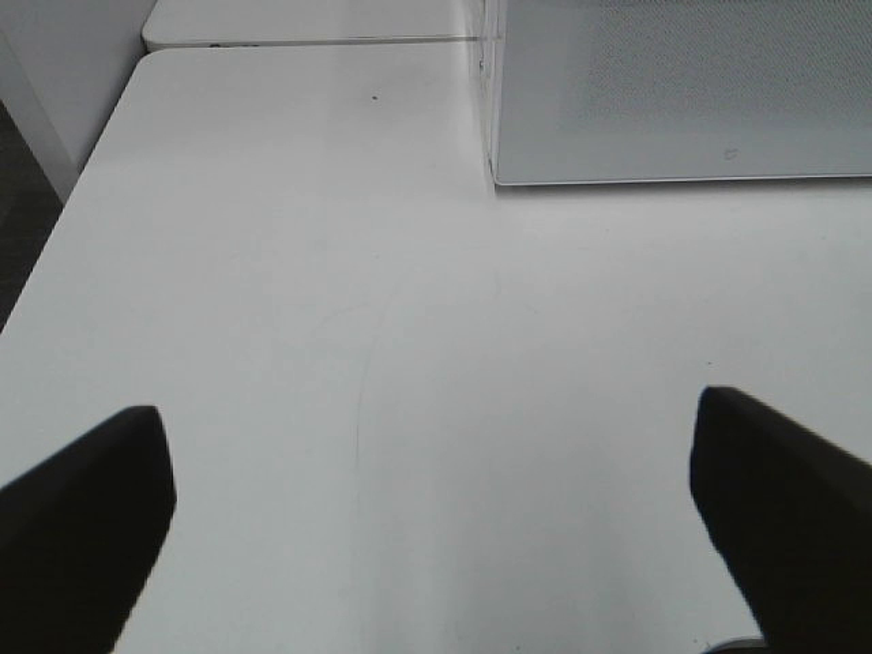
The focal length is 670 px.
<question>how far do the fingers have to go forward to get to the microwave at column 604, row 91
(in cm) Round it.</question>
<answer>37cm</answer>
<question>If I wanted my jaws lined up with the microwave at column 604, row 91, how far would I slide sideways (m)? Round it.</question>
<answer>0.12m right</answer>
